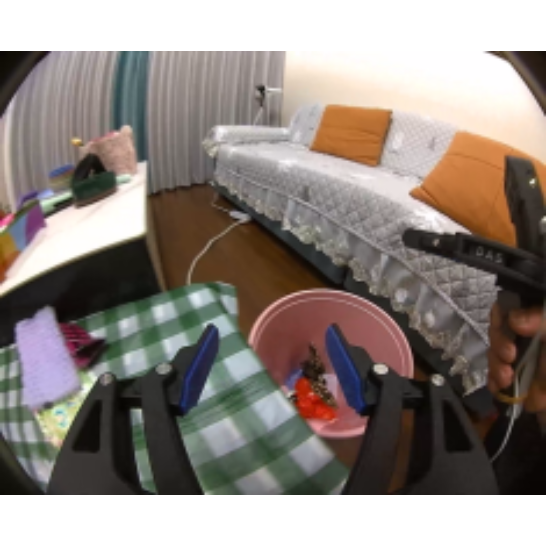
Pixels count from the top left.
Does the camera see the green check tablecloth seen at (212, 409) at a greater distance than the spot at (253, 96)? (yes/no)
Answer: no
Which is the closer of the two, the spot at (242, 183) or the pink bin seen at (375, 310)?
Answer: the pink bin seen at (375, 310)
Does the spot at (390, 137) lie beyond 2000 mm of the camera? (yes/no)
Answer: no
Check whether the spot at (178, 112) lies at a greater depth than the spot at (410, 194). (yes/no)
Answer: yes
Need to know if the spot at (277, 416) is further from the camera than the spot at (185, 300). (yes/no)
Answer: no
